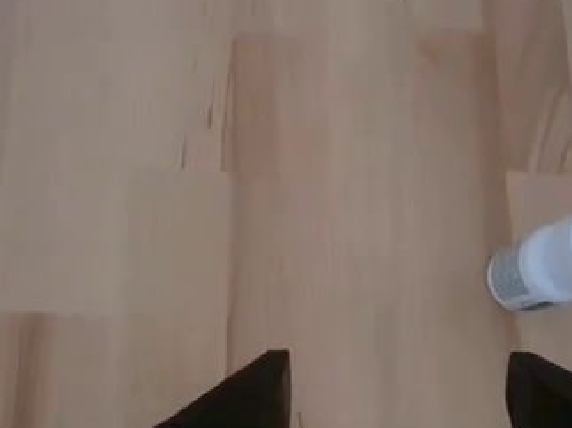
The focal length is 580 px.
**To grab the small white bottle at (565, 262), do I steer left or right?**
Right

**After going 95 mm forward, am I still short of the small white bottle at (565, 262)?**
Yes

